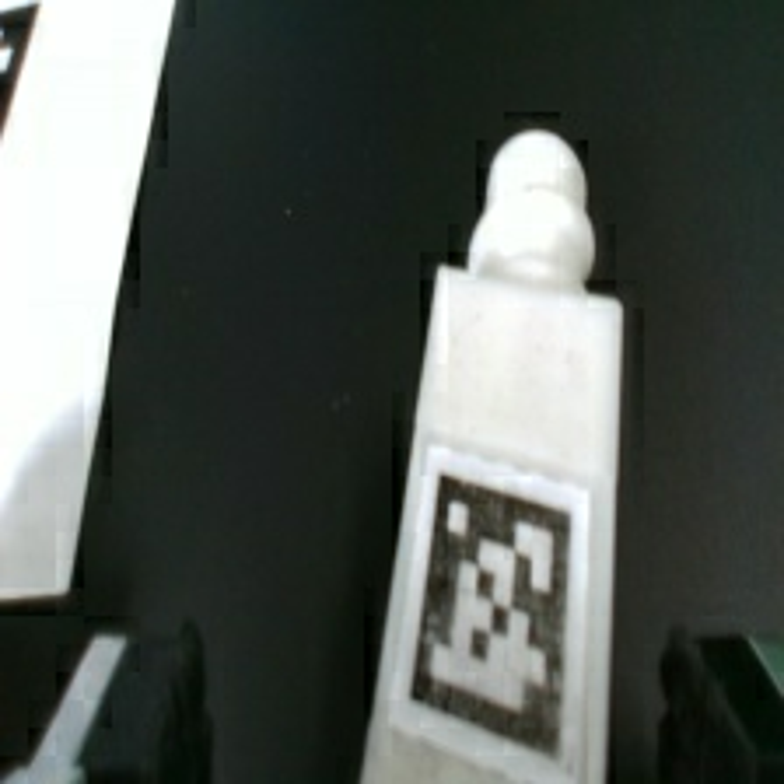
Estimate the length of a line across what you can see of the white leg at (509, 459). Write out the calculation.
True size ≈ 3.2 cm
Edges: (412, 456), (619, 464)
Apparent size = sqrt((619 - 412)^2 + (464 - 456)^2) = 207 px
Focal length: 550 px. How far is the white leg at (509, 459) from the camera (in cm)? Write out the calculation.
Distance = focal length * true size / apparent size = 550 * 3.2 / 207 = 8.5 cm
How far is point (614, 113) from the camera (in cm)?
15.1
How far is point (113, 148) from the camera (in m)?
0.17
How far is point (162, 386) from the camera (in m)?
0.14
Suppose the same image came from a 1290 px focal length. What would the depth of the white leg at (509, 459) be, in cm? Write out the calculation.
Distance = focal length * true size / apparent size = 1290 * 3.2 / 207 = 19.9 cm
